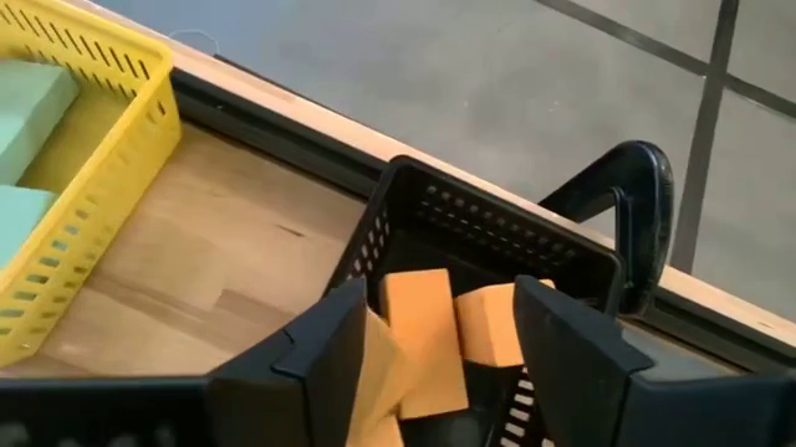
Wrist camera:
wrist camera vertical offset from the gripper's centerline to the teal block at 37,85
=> 5.1 cm up
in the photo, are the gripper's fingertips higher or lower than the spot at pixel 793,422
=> higher
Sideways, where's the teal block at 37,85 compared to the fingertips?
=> 19.1 cm to the left
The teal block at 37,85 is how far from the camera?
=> 19.5 cm
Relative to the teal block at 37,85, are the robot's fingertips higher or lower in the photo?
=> lower
